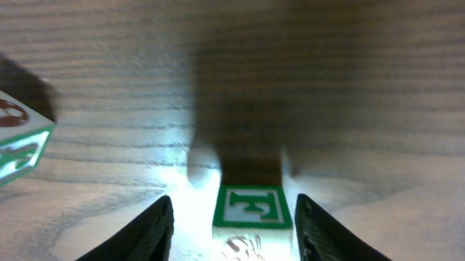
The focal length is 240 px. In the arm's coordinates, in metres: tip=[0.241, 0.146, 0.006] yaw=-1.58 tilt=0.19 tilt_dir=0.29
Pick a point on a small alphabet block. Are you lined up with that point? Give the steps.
Small alphabet block: at (252, 222)
Spot straight below the gripper: (229, 215)
Error right in the image ≈ 0.009 m
Error up in the image ≈ 0.003 m
Image right, in the arm's axes = (cos(yaw), sin(yaw)) = (cos(-1.58), sin(-1.58)) = (-0.009, -1.000)
Image up, in the arm's axes = (-sin(yaw), cos(yaw)) = (1.000, -0.009)
Move = error right × image right + error up × image up = 0.009 × (-0.009, -1.000) + 0.003 × (1.000, -0.009) = (0.003, -0.009) m
Goal = tip + move = (0.241, 0.146) + (0.003, -0.009) = (0.244, 0.137) m
Distance to move = √(0.003² + (-0.009)²) = 0.009 m
Lined up (within 0.02 m)? 0.009 < 0.02, so yes
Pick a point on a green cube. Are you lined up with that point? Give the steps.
Green cube: at (26, 127)
Spot straight below the gripper: (229, 215)
Error right in the image ≈ -0.084 m
Error up in the image ≈ 0.033 m
Image right, in the arm's axes = (cos(yaw), sin(yaw)) = (cos(-1.58), sin(-1.58)) = (-0.009, -1.000)
Image up, in the arm's axes = (-sin(yaw), cos(yaw)) = (1.000, -0.009)
Move = error right × image right + error up × image up = -0.084 × (-0.009, -1.000) + 0.033 × (1.000, -0.009) = (0.034, 0.084) m
Goal = tip + move = (0.241, 0.146) + (0.034, 0.084) = (0.275, 0.230) m
Distance to move = √(0.034² + 0.084²) = 0.091 m
Lined up (within 0.02 m)? 0.091 ≥ 0.02, so no
